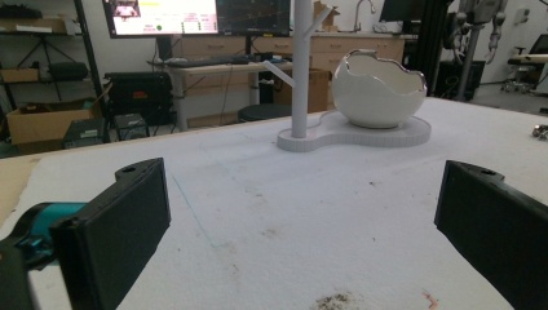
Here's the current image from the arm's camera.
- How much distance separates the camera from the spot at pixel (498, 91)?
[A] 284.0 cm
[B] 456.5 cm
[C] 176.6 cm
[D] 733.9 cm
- [B] 456.5 cm
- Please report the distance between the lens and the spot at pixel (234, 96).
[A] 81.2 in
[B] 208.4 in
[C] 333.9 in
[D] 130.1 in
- [A] 81.2 in
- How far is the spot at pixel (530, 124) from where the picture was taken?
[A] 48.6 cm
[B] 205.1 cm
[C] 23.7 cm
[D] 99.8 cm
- [A] 48.6 cm
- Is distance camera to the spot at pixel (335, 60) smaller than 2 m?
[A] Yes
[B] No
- [B] No
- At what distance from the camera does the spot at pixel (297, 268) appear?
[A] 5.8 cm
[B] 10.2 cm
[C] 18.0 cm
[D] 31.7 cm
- [C] 18.0 cm
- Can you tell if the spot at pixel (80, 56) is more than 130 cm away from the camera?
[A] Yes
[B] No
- [A] Yes
